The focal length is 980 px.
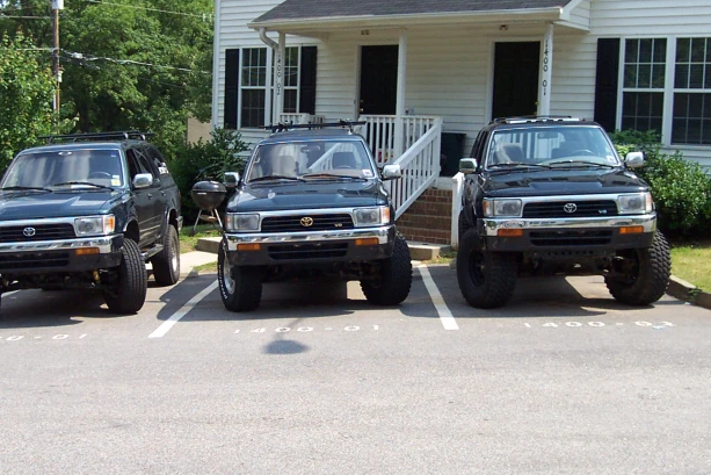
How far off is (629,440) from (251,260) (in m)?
5.17

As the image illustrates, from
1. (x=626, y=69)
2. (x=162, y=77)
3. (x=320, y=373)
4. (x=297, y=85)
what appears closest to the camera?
(x=320, y=373)

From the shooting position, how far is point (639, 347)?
28.3 feet

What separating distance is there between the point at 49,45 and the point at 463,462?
156ft

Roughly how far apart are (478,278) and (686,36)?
7.91 metres

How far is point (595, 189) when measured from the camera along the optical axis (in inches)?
397

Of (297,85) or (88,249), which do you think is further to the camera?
(297,85)

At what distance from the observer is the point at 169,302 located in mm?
11934

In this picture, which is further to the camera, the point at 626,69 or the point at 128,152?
the point at 626,69

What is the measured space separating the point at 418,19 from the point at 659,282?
26.7 feet

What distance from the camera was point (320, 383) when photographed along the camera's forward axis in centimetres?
752

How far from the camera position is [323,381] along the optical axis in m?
7.60

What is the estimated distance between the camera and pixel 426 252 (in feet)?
48.6

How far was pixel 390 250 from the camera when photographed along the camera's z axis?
10.3 meters

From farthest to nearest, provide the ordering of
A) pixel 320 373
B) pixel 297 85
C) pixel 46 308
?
pixel 297 85 > pixel 46 308 > pixel 320 373

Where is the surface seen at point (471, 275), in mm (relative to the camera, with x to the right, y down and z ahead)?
(1286, 425, 10864)

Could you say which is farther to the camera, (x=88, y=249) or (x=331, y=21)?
(x=331, y=21)

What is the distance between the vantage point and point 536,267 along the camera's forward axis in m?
10.5

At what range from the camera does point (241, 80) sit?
2203 centimetres

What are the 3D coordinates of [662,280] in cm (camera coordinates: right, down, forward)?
(327, 46, 1046)

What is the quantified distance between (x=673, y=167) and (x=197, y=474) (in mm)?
11437

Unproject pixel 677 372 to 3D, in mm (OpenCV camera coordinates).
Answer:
(2517, 1051, 7687)

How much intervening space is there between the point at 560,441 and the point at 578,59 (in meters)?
12.8
